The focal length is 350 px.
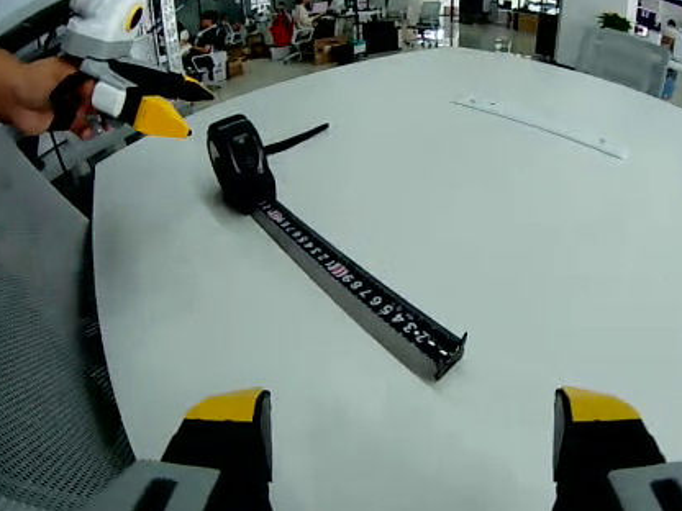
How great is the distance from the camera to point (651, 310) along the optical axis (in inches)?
6.85

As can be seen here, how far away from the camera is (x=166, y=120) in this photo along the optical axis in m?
0.24

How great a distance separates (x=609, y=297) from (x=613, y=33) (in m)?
1.65

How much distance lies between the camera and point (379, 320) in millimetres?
204

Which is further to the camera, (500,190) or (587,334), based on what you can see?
(500,190)

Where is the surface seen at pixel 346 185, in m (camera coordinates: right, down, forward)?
(0.005, -0.071, 0.348)

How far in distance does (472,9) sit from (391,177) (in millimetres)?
6268

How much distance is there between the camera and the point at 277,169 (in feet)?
1.31

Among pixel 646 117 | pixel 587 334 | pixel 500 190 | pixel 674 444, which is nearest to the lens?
pixel 674 444

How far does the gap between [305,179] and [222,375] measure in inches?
9.22

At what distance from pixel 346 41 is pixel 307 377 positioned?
4.83 m

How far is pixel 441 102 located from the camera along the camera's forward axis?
528mm

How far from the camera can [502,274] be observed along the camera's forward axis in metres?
0.23

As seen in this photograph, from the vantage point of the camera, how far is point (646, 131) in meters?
0.40

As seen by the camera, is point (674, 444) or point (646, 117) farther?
point (646, 117)

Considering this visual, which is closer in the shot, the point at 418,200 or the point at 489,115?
the point at 418,200

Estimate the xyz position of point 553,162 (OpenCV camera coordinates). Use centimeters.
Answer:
(24.7, -10.9, 34.2)

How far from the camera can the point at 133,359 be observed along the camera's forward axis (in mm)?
218

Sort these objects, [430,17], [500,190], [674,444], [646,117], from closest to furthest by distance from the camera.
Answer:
[674,444] → [500,190] → [646,117] → [430,17]

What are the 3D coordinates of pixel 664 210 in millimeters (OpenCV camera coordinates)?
(341, -44, 248)

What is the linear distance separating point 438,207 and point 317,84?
21.52 inches

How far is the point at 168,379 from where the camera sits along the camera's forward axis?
20.4cm

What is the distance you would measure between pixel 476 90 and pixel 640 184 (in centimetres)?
38.2
